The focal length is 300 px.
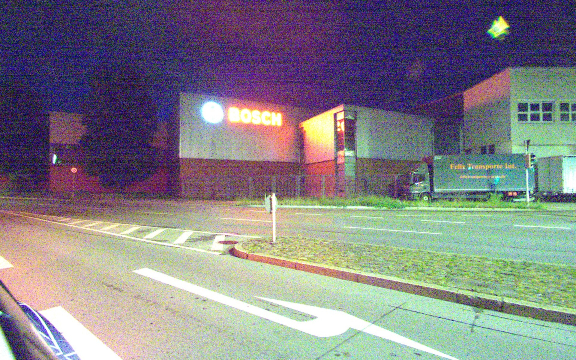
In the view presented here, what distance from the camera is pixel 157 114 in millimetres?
40333

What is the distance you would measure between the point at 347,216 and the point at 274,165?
2524 cm

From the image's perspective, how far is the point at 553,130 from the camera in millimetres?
25972

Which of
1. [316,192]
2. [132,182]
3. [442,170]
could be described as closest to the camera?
[442,170]

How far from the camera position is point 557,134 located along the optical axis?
25961 mm

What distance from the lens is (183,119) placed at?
33548 millimetres

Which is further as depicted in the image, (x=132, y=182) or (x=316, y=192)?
(x=132, y=182)

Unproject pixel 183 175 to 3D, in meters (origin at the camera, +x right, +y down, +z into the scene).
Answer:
(-11.13, -0.41, 33.41)

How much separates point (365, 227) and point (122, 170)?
116 ft

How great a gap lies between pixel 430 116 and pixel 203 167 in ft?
95.5

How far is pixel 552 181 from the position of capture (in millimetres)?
24045

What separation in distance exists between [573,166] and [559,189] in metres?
1.84

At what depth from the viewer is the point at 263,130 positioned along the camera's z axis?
37.8 m

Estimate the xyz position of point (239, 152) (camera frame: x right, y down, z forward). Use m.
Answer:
(-5.32, -3.07, 36.28)

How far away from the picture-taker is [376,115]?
33009 mm

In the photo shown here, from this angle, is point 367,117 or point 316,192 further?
point 316,192

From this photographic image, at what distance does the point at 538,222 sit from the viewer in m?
11.3

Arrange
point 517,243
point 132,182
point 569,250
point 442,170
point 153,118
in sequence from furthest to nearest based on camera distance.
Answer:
1. point 132,182
2. point 153,118
3. point 442,170
4. point 517,243
5. point 569,250

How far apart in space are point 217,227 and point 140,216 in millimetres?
6005

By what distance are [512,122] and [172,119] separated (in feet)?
124

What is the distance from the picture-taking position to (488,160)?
23.3 meters

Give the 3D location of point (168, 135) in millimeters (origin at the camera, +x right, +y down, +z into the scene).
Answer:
(-17442, -6454, 45415)

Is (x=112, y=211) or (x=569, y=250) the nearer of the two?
(x=569, y=250)
